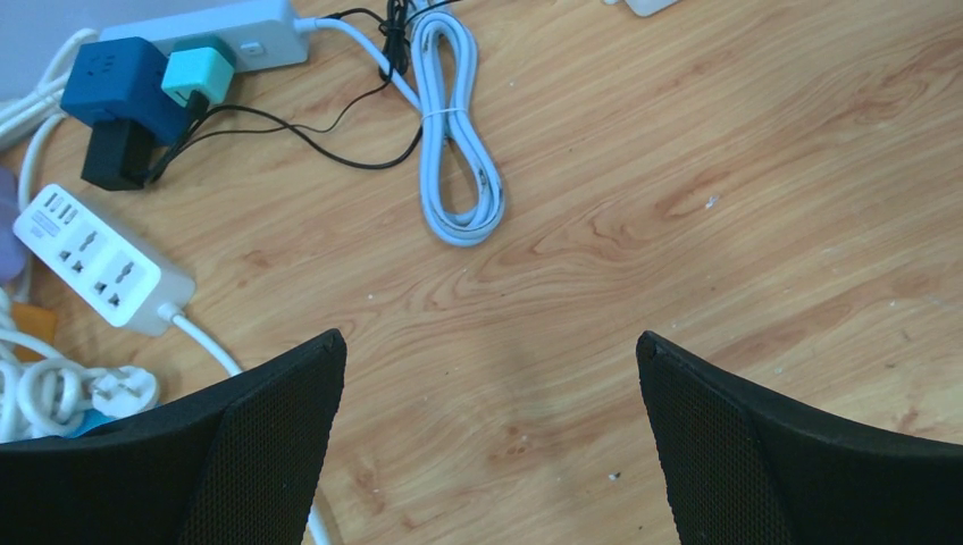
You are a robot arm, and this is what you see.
[request] Is the white power strip at pixel (125, 278) less than 70 centimetres away from the gripper tips or not? Yes or no?
[reply] yes
